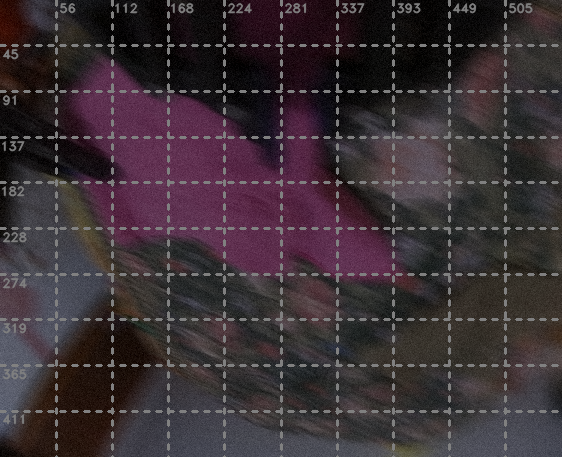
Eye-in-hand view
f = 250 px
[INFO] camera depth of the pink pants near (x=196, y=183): 0.147m
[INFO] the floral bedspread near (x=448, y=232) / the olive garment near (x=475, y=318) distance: 0.221m
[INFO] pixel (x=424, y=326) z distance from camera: 0.260m
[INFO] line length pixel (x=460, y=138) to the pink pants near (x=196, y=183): 0.161m
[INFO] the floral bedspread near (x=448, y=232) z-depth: 0.165m
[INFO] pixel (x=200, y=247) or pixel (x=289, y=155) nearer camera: pixel (x=289, y=155)
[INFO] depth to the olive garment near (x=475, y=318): 0.259m
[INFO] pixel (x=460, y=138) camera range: 0.105m
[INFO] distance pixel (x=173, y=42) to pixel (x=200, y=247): 0.224m
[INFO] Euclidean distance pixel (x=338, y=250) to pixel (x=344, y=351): 0.185m
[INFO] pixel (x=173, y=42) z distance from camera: 0.053m
